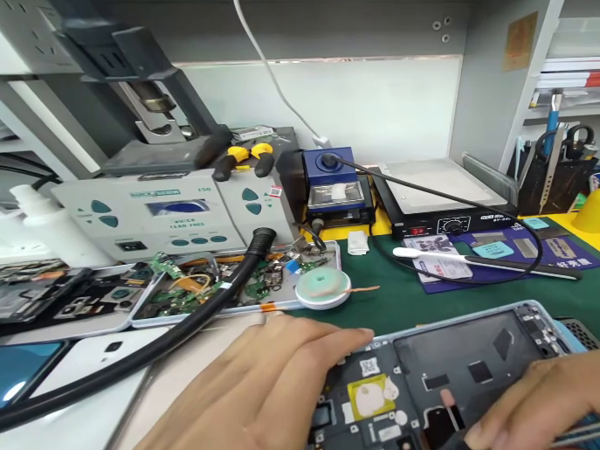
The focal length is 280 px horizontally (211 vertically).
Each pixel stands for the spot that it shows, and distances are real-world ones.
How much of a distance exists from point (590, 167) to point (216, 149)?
0.455 meters

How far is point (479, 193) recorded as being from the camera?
0.304 metres

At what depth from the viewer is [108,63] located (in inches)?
10.79

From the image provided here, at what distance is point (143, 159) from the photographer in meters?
0.311

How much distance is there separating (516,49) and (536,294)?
0.356m

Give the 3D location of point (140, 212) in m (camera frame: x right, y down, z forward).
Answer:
(-0.144, -0.019, 0.323)

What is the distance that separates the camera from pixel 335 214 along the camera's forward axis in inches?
14.90

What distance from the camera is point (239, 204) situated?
30.7 centimetres

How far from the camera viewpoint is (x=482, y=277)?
250 mm

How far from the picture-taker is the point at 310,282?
261mm

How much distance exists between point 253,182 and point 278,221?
0.060m

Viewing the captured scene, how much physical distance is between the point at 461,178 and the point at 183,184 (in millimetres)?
333

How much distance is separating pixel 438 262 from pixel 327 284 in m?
0.123

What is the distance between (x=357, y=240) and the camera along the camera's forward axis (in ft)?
1.129

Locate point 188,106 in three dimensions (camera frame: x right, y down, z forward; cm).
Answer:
(-10.5, -15.6, 30.8)

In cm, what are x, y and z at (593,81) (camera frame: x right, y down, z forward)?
(32.7, -21.6, 22.3)

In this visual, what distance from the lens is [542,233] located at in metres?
0.280

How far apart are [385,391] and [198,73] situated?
1.892 ft
